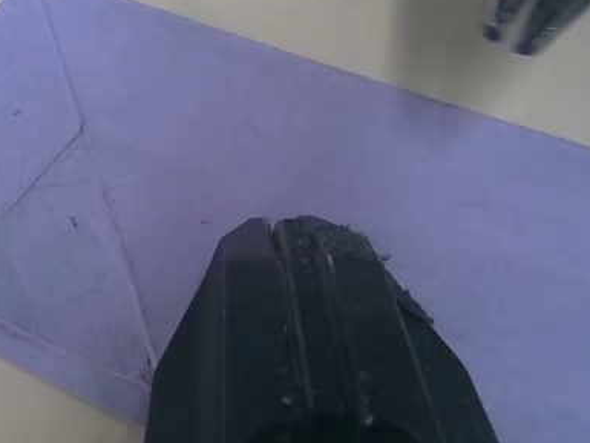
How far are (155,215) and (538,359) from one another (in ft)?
0.205

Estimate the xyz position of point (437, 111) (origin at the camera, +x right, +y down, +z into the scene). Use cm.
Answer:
(2.6, -2.0, 11.3)

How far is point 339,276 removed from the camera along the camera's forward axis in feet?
0.235

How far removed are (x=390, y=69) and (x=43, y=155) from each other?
66 millimetres

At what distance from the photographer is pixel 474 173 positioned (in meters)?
0.107

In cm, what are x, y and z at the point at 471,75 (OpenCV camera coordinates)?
(3.3, -2.8, 11.7)

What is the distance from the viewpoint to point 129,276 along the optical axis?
92 millimetres

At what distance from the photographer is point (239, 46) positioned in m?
0.117

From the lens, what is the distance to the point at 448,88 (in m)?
0.116

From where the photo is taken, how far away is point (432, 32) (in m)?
0.121

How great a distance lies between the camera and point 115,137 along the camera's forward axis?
0.104 meters

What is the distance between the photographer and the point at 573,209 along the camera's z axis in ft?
0.348

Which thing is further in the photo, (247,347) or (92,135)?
(92,135)

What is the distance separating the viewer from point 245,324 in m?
0.065

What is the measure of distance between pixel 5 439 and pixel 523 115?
0.334 ft

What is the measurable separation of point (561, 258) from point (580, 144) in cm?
2.4

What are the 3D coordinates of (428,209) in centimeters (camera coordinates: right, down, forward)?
(2.2, -0.2, 10.3)

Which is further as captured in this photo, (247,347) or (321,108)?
(321,108)

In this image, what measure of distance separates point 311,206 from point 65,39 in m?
0.060

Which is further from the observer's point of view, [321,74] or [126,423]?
[321,74]

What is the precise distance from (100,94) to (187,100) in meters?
0.016
